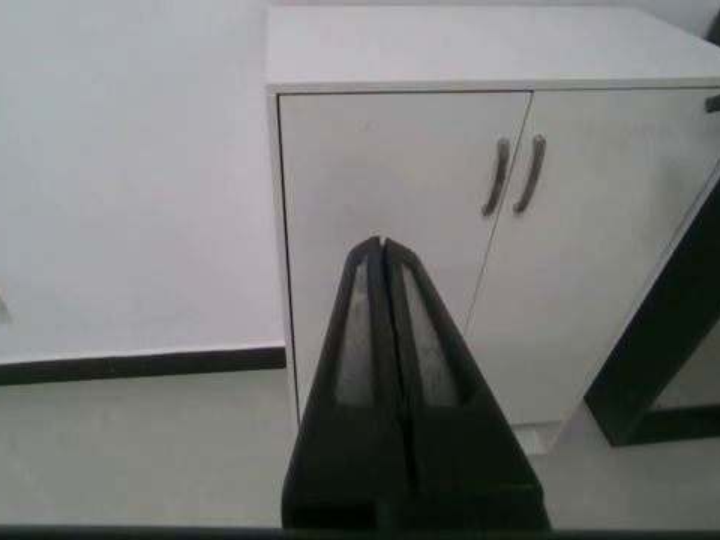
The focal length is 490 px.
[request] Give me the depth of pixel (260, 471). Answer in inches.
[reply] 37.9 inches
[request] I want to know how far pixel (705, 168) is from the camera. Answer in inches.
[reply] 22.7 inches
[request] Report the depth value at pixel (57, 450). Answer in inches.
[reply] 38.0 inches
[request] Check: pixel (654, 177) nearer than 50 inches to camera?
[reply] yes
